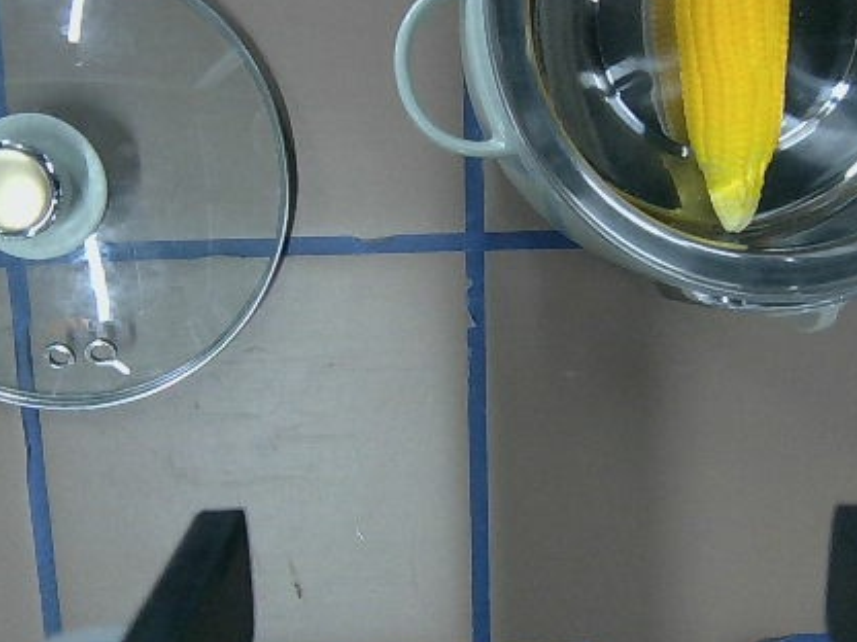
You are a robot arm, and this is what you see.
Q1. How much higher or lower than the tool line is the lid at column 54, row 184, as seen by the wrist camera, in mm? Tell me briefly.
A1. Move 32 millimetres up.

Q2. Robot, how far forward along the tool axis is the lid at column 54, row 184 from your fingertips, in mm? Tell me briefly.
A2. That'd be 287 millimetres.

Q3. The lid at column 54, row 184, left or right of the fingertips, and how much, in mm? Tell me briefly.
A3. 206 millimetres left, more or less.

